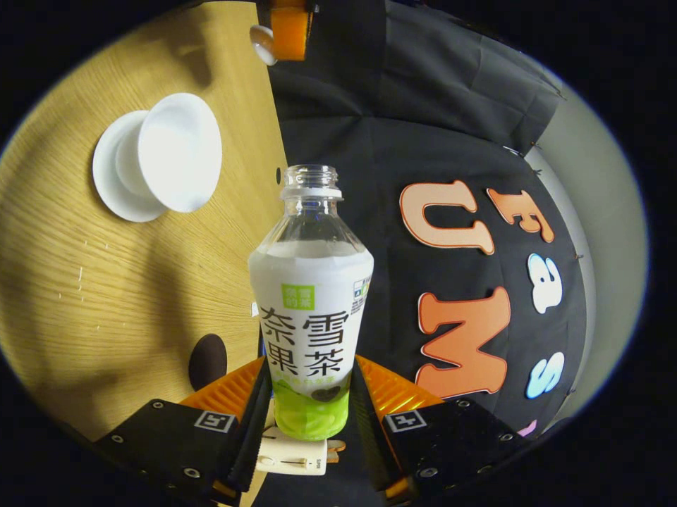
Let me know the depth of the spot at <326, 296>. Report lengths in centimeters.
8.4 centimeters

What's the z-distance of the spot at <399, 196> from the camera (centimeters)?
62.6 centimeters

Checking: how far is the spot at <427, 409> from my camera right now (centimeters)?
6.6 centimeters

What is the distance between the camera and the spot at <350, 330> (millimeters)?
98 millimeters

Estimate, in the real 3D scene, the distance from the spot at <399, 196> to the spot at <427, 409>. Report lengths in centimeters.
63.4 centimeters

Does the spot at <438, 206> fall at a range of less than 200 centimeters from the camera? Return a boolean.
true

